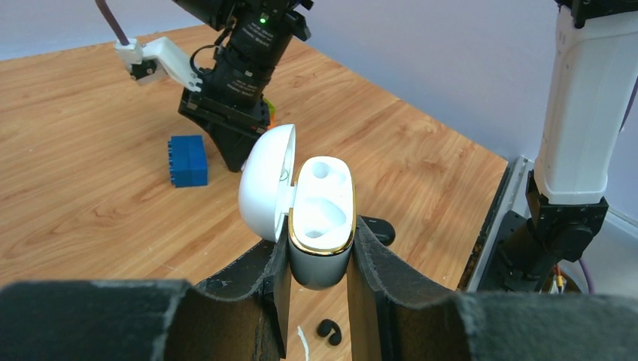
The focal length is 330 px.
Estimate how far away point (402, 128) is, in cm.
64.1
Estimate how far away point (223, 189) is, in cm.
42.2
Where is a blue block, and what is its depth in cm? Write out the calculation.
Pixel: (186, 154)
Opposite edges: (168, 162), (206, 160)
Size in the image = sqrt((206 - 168)**2 + (162 - 160)**2) = 38 px
Physical size ~ 4.4 cm
Depth = focal length * physical size / size in the image = 330 * 4.4 / 38 = 38.2 cm
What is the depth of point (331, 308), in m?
0.348
